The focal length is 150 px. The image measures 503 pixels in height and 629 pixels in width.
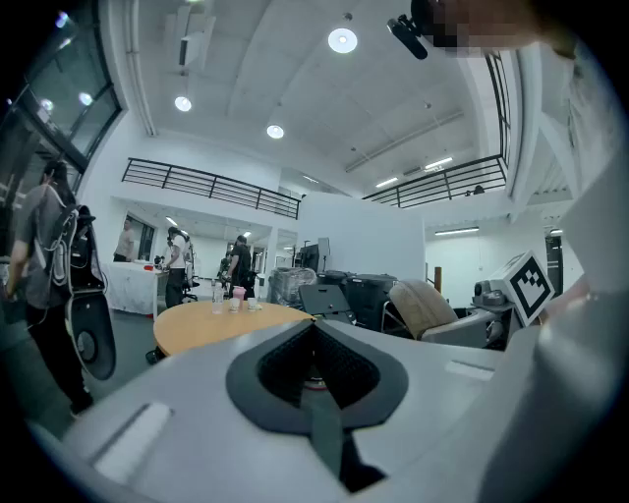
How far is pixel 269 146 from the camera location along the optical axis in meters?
4.873

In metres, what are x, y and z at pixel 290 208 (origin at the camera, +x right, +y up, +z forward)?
(-0.946, 1.559, 5.525)

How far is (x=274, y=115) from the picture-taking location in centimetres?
425.9

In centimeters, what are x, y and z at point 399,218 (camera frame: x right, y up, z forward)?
(144.4, 52.9, 232.0)

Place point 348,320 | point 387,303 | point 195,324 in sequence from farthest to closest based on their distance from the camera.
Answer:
point 387,303 > point 348,320 > point 195,324

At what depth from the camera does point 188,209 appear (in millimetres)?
3429

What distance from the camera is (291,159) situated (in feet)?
17.956

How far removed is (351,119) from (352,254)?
506.8 cm

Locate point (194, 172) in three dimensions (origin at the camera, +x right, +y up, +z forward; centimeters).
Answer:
(-374.3, 238.8, 353.4)

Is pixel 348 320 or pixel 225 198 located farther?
pixel 225 198

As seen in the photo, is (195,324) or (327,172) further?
(327,172)

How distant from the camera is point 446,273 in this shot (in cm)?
355.3

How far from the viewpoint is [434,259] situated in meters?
3.904

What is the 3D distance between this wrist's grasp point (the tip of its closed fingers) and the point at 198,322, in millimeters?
881

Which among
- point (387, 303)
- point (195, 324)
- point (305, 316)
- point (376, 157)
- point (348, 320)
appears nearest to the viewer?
point (195, 324)

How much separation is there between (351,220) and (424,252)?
65.88 inches

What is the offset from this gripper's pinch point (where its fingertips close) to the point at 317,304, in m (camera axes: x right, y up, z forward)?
(0.018, -0.455, 1.216)

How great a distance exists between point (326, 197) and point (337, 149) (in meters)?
3.486

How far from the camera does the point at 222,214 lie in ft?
13.223

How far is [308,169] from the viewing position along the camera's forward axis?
5958mm

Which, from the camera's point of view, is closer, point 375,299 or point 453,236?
point 375,299

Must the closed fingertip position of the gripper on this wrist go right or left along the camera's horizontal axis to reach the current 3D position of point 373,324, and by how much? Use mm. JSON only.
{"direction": "right", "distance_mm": 661}

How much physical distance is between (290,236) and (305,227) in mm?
1154

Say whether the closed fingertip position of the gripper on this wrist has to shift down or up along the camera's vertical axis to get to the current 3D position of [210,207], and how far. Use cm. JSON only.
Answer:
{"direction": "up", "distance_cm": 129.9}

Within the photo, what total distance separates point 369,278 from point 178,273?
2988mm

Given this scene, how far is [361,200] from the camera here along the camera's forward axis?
3069 millimetres

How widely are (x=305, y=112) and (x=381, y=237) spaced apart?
5.186 m
